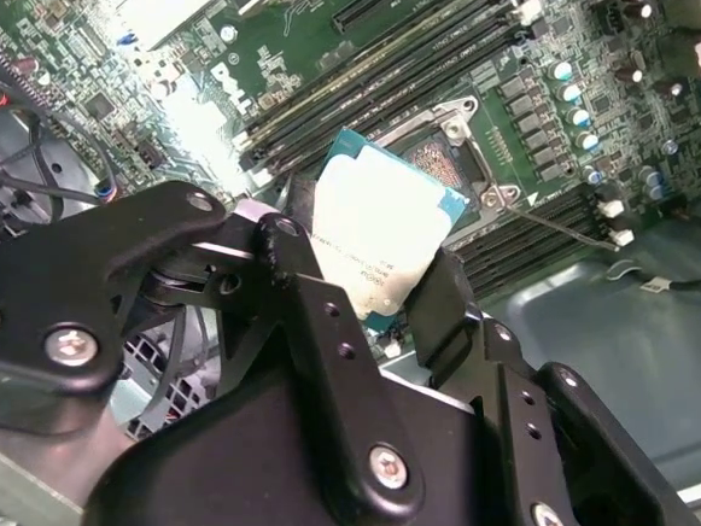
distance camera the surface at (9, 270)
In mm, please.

65 millimetres

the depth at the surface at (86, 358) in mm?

59 millimetres

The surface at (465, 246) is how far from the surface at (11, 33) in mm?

263 millimetres

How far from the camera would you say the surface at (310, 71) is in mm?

238 millimetres

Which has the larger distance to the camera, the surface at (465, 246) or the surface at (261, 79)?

the surface at (465, 246)

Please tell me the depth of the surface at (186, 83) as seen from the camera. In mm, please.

240 millimetres

